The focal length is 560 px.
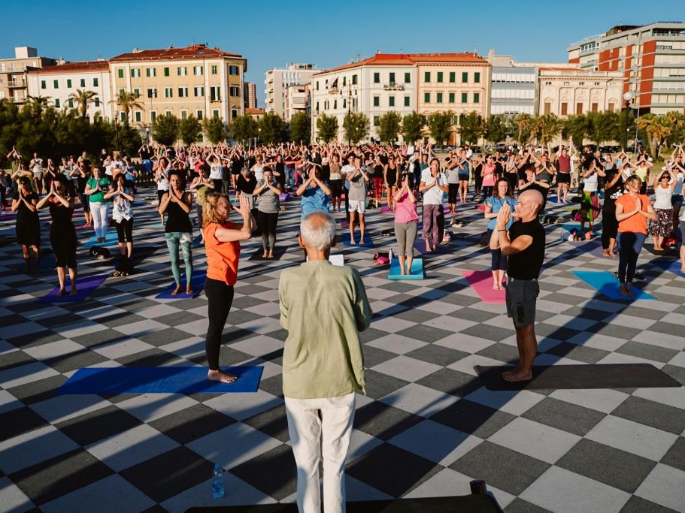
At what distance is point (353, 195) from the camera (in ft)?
43.4

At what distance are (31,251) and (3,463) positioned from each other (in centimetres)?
972

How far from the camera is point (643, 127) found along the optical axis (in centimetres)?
5354

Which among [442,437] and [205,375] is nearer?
[442,437]

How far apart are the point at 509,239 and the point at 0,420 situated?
5.18 metres

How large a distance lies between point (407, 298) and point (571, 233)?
7.16 m

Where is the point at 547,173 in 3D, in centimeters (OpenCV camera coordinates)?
(540, -219, 1485)

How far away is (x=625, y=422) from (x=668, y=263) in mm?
8024

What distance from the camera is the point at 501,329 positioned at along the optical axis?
7691 mm

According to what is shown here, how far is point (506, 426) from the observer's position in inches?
197

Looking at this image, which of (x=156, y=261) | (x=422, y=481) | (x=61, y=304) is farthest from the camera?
(x=156, y=261)

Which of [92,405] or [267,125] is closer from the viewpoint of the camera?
[92,405]

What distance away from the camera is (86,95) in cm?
7160

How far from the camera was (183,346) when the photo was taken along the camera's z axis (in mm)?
7040

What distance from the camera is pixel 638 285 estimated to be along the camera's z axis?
1001cm

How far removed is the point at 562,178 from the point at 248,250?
42.2 ft

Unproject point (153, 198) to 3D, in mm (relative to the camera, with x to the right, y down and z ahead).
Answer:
(-8471, -2599, 24789)

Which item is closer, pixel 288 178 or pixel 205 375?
pixel 205 375

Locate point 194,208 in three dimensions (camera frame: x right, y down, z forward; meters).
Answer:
(-5.70, -1.85, 21.29)

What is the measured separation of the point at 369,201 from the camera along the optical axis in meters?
20.6

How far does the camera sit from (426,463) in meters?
4.41

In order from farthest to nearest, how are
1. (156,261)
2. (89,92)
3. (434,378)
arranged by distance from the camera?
(89,92), (156,261), (434,378)

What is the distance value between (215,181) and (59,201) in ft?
34.9
